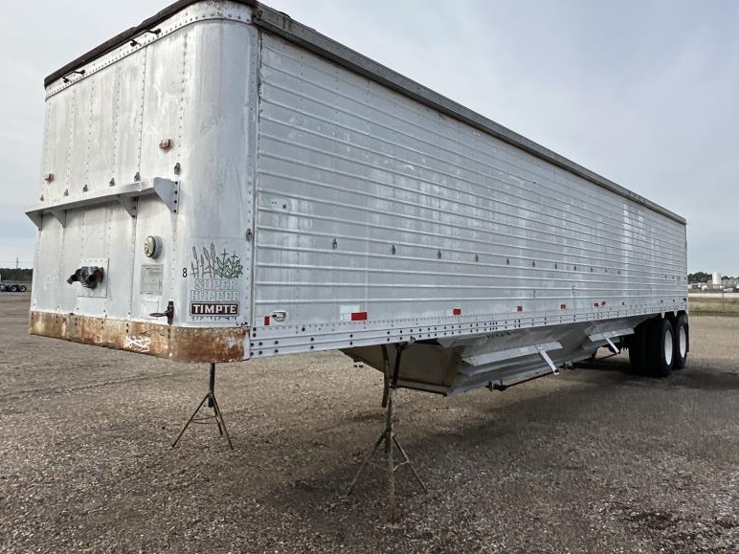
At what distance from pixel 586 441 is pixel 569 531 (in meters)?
2.47

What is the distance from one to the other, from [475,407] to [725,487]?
11.0 feet

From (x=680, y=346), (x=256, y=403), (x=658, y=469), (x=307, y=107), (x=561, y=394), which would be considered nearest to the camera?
(x=307, y=107)

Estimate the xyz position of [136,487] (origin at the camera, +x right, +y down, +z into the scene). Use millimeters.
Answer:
(-1937, 1741, 4565)

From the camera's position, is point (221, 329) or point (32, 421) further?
point (32, 421)

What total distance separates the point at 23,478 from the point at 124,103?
3331 mm

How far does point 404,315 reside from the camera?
174 inches

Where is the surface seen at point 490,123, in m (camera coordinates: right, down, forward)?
(1.25, -1.59, 5.58)

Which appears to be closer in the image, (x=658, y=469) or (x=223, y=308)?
(x=223, y=308)

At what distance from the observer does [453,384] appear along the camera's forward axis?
563 centimetres

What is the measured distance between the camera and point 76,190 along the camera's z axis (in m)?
4.17

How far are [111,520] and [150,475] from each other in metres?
0.90

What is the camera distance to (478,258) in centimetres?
534

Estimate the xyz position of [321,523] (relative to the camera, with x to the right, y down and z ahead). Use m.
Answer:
(-0.35, 1.79, 4.04)

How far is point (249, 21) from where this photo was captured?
10.8ft

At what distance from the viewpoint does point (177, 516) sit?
4.06 m

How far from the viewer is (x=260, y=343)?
3266 millimetres

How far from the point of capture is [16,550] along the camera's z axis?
11.5 ft

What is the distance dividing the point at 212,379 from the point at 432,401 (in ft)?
12.0

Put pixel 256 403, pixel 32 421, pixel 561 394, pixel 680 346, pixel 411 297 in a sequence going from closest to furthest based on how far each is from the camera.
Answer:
pixel 411 297 → pixel 32 421 → pixel 256 403 → pixel 561 394 → pixel 680 346

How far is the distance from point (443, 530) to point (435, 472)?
1.18 metres

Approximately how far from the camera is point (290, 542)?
3745mm

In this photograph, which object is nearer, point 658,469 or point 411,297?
point 411,297
